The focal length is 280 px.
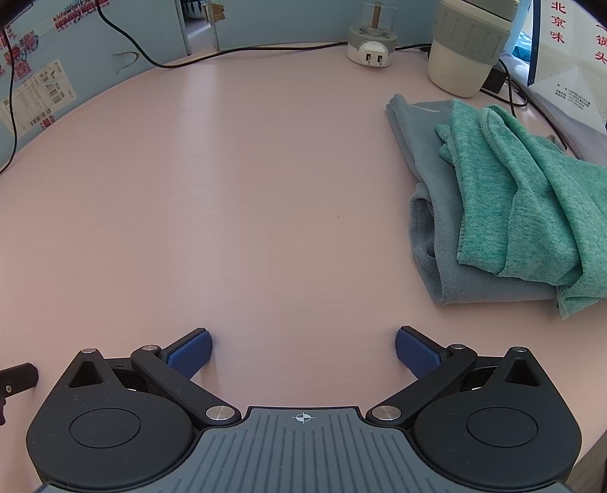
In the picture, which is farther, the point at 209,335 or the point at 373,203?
the point at 373,203

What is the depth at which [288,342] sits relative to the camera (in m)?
0.147

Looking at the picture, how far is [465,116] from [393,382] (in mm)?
173

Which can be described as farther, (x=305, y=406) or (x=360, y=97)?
(x=360, y=97)

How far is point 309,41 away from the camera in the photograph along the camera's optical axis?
28.9cm

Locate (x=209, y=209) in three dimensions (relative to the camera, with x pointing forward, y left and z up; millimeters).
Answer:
(181, 63, 34)

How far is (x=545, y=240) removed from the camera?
0.107 metres

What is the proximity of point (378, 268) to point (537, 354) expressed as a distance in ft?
0.441

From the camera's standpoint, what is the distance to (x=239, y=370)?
0.140m

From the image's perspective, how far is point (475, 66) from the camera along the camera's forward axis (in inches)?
7.93

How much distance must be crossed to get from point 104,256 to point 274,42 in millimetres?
319

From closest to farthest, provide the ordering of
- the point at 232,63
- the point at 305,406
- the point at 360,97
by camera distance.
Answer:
the point at 305,406 → the point at 360,97 → the point at 232,63

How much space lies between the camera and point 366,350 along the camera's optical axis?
145 mm

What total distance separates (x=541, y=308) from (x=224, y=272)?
223 mm

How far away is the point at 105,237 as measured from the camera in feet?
0.566

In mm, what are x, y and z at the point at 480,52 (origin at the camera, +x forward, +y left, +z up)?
(183, -175, 207)

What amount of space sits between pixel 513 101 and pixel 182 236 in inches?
16.99

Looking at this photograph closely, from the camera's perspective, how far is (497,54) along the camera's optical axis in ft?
0.591

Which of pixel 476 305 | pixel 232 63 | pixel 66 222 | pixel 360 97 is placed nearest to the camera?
pixel 476 305

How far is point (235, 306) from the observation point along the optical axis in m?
0.155

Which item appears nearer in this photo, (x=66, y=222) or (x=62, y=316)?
(x=62, y=316)

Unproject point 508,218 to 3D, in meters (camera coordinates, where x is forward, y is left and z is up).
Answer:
(0.126, -0.113, 0.024)

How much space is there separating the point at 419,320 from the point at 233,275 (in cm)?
11.1
